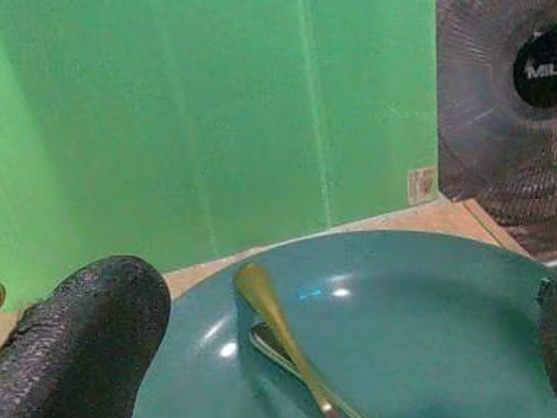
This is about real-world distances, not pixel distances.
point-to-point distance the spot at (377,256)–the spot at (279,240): 10.0 centimeters
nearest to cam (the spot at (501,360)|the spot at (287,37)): the spot at (501,360)
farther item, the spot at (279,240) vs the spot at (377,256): the spot at (279,240)
